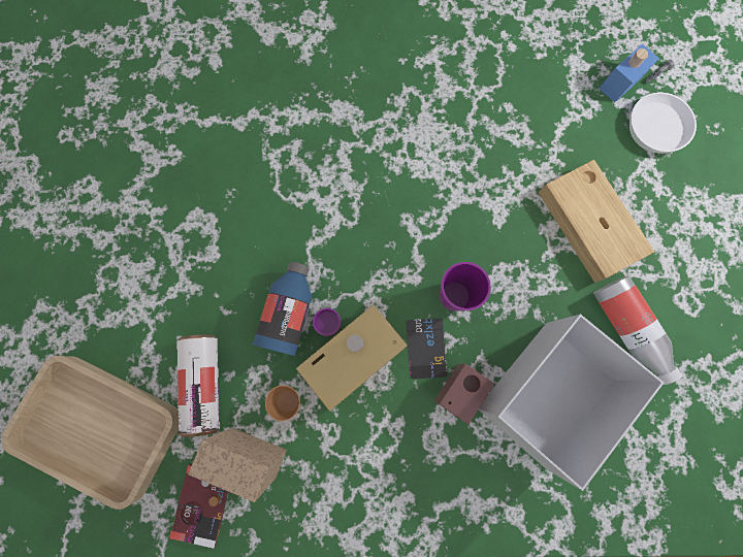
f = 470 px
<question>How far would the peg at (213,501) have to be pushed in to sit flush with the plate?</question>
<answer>0.013 m</answer>
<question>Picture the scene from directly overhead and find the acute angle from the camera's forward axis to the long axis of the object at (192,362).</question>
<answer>4 degrees</answer>
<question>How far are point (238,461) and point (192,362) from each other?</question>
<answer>0.158 m</answer>
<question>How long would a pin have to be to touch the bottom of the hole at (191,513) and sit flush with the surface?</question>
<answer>0.008 m</answer>
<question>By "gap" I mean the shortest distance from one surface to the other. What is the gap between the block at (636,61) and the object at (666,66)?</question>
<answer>0.007 m</answer>
